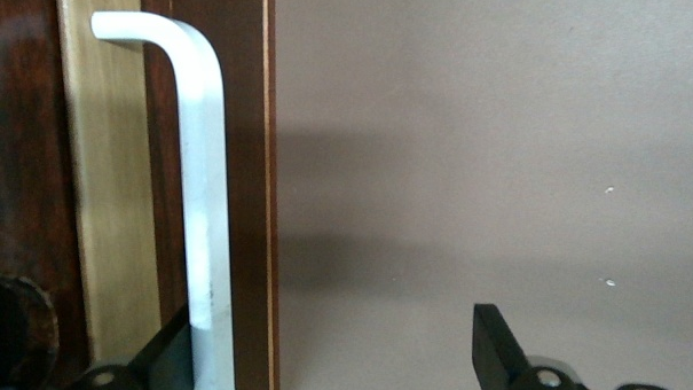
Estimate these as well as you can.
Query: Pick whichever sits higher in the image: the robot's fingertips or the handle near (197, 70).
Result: The handle near (197, 70).
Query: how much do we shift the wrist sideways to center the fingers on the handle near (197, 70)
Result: 3.7 centimeters left.
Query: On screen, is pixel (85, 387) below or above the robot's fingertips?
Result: Below.
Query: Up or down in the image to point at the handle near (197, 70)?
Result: Up.
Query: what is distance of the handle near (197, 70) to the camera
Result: ~12.3 centimeters.
